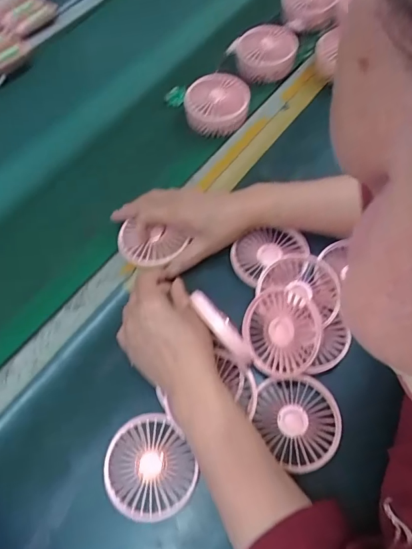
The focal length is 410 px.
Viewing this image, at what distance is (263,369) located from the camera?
426mm

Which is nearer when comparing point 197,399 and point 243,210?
point 197,399

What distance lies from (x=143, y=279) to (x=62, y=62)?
50.9 centimetres

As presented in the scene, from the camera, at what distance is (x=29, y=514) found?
15.09 inches

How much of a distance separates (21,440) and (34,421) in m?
0.02

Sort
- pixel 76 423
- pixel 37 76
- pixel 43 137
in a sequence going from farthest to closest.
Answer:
pixel 37 76, pixel 43 137, pixel 76 423

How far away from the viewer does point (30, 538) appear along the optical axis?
37.5 cm

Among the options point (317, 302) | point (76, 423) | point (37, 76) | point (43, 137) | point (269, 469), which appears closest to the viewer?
point (269, 469)

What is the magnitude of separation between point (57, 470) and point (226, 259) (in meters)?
0.28

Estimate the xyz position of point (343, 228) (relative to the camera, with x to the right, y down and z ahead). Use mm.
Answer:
(162, -53, 485)

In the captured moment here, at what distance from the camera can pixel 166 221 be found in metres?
0.47

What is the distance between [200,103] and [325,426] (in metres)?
0.43

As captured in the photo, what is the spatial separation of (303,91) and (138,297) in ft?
1.39

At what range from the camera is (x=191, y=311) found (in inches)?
16.36

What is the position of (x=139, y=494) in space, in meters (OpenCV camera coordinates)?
(-0.060, 0.200, 0.376)

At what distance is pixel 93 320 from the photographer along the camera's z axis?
1.457 feet

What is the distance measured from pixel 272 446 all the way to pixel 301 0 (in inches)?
26.40

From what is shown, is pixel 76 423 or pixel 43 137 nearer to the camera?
pixel 76 423

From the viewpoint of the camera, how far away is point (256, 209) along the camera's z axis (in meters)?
0.47

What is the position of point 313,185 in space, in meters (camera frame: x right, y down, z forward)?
(0.126, -0.103, 0.481)

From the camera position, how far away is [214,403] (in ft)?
1.24

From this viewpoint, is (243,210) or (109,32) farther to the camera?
(109,32)

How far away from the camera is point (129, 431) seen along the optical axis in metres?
0.40
